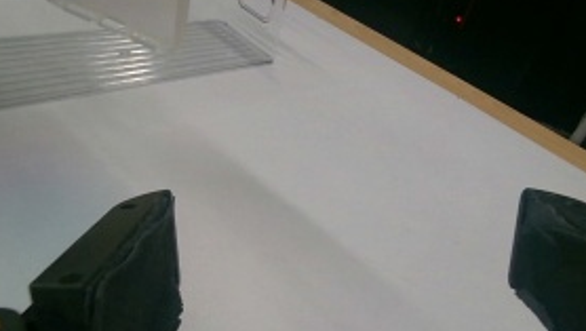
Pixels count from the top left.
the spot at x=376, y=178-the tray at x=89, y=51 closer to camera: The spot at x=376, y=178
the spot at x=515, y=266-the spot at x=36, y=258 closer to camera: The spot at x=515, y=266
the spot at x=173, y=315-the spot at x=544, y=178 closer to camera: The spot at x=173, y=315
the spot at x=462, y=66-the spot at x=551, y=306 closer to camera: The spot at x=551, y=306
